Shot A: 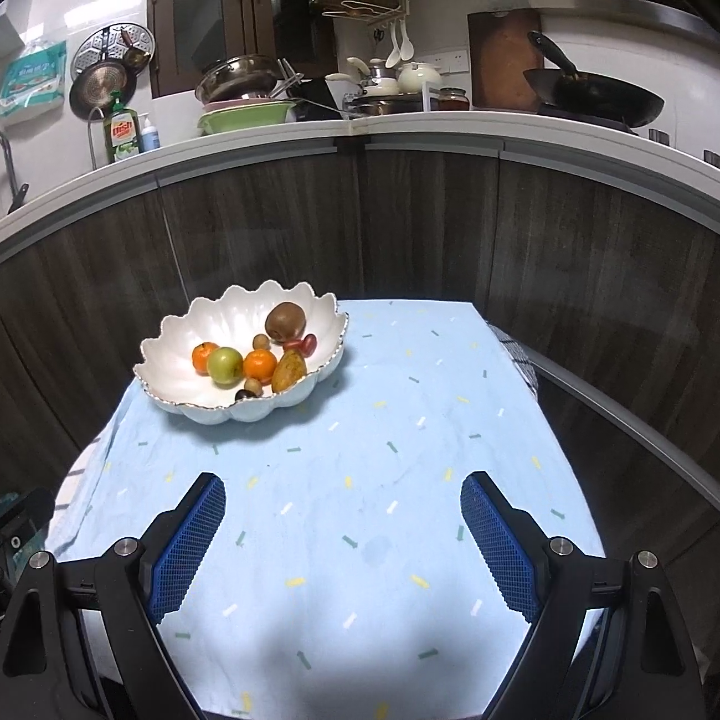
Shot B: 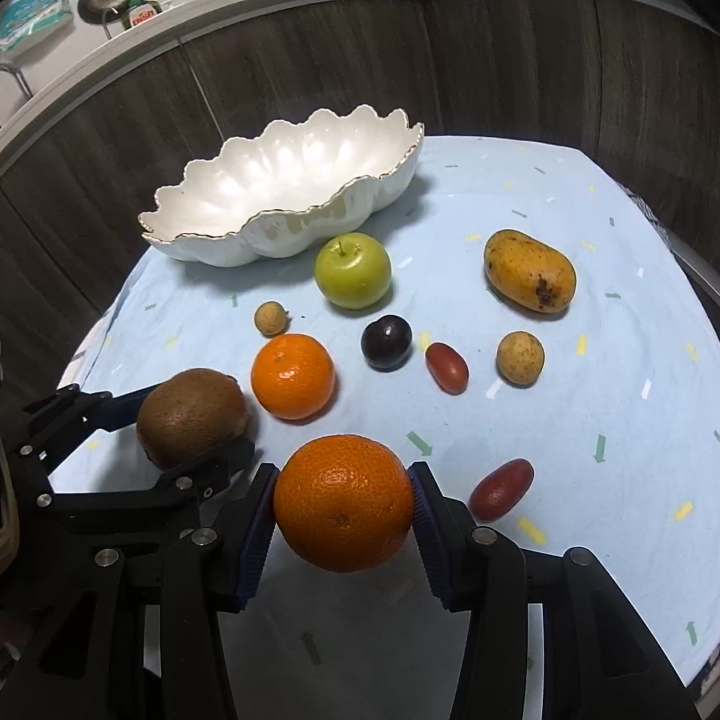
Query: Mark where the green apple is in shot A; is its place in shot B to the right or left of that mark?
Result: right
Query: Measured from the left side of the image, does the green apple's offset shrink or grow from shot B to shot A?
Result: shrink
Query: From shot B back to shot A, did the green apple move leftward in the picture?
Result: yes
